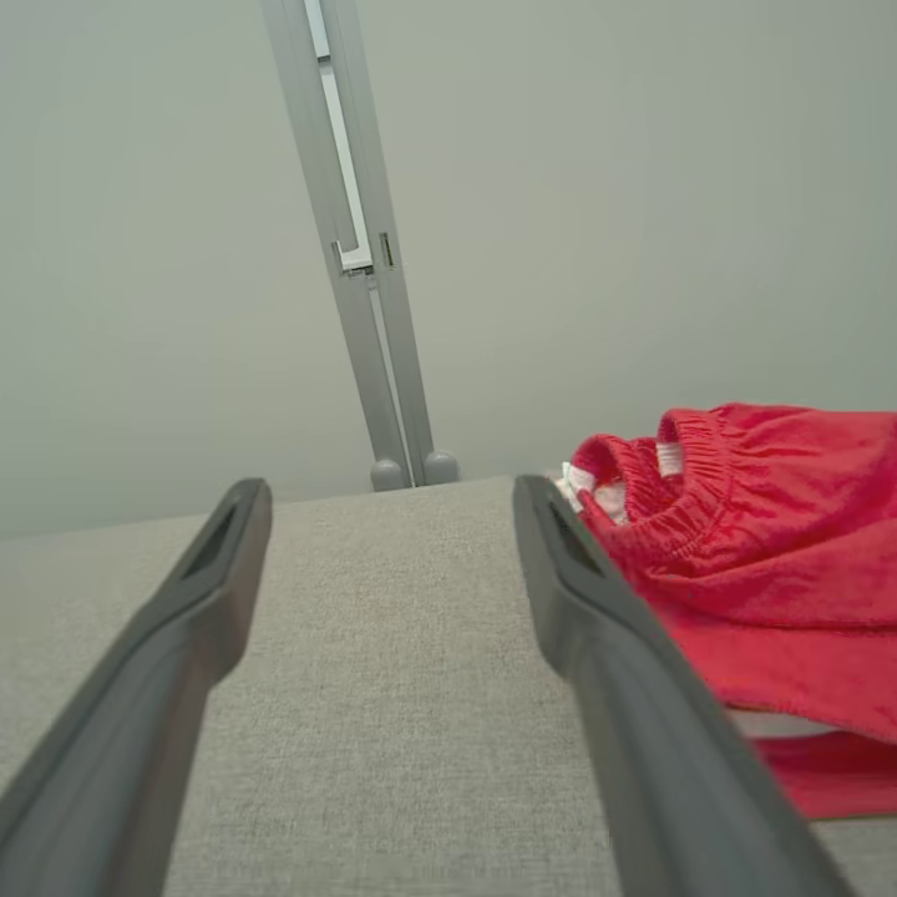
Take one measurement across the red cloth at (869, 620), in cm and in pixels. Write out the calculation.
Physical size ≈ 15.2 cm
Edges: (869, 412), (869, 814)
Size in pixels = 814 - 412 = 402 px
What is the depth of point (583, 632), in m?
0.079
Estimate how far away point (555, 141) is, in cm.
56.5
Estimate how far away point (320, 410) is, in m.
0.725
